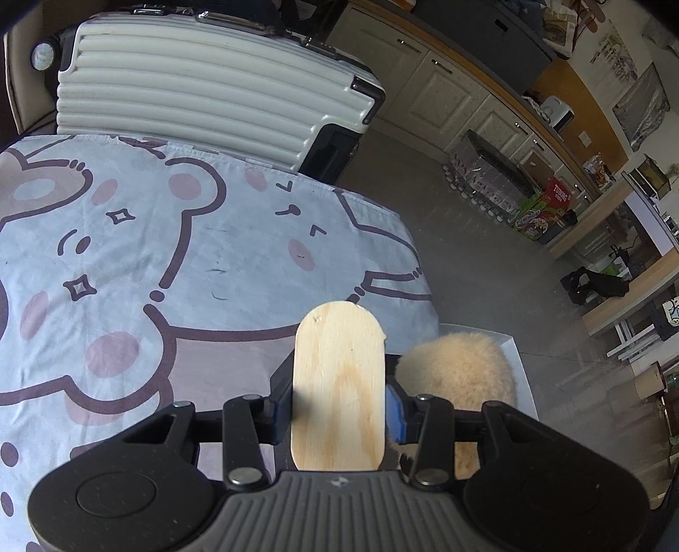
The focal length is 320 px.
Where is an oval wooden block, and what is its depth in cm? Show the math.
Location: (338, 374)
Opposite edges: (293, 385), (384, 386)
Apparent span = √((384 − 293)² + (386 − 385)²) = 91 px
Real span ≈ 4.1 cm
Depth = focal length × real span ÷ apparent span = 320 × 4.1 ÷ 91 = 14.4 cm
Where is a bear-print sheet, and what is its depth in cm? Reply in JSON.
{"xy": [161, 273], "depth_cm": 27.6}
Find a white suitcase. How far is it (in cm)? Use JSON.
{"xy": [241, 88], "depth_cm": 32.5}
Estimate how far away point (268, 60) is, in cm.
29.6
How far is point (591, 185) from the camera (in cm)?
142.0
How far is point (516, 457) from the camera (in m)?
0.06
